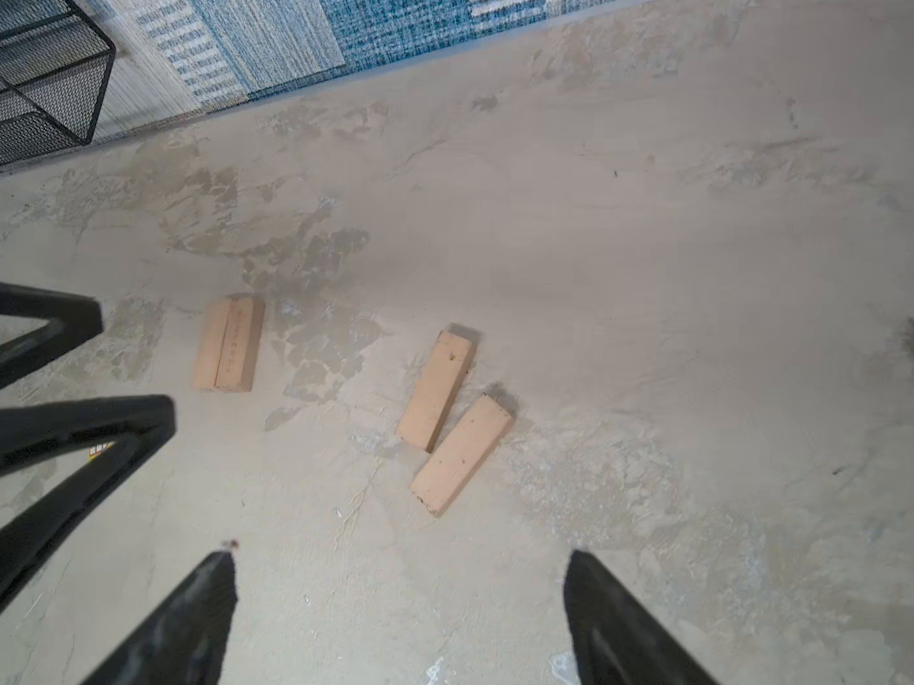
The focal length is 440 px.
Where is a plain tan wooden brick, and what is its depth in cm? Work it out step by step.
Position in the image: (452, 352)
Endpoints: (412, 444), (459, 336)
Span in pixels = √((459 − 412)² + (444 − 336)²) = 118 px
Physical span ≈ 7.4 cm
Depth = focal length × physical span / span in pixels = 440 × 7.4 / 118 = 27.6 cm
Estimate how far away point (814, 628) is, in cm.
20.5
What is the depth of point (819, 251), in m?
0.260
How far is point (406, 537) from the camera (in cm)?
28.0
